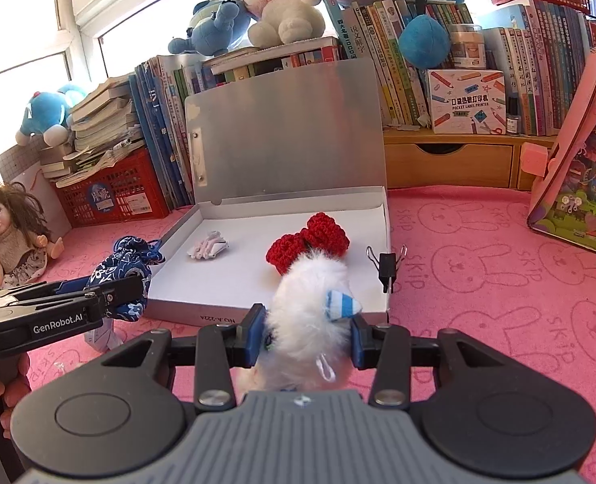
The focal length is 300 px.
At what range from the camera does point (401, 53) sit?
351mm

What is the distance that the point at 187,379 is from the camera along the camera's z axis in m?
0.228

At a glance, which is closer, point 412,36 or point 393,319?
point 393,319

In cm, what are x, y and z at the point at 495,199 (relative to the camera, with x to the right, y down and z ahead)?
(28.8, -6.2, 36.7)

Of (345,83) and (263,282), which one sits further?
(345,83)

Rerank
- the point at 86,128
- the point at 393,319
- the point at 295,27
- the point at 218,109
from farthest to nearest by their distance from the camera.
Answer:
the point at 86,128, the point at 218,109, the point at 295,27, the point at 393,319

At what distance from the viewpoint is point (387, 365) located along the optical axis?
71 millimetres

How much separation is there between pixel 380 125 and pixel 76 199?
0.700 meters

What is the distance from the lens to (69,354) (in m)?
0.265

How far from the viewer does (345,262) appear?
317 millimetres

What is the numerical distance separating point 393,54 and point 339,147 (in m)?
0.183

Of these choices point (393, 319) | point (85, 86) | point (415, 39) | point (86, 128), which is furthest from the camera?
point (85, 86)

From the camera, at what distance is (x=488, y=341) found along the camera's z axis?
20.1cm

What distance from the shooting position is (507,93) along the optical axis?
317 mm

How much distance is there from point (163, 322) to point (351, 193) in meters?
0.288

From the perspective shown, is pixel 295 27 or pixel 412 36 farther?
pixel 295 27

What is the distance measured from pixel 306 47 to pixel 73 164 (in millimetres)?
541

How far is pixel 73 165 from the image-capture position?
0.513 metres

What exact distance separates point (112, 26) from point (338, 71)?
0.720 meters

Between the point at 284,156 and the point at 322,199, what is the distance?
3.48 inches

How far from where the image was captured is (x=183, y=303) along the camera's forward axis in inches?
10.37

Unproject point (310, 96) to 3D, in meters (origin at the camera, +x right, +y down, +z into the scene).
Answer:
(0.016, -0.206, 0.390)

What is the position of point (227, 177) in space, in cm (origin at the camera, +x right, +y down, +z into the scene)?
(-11.3, -10.3, 46.5)
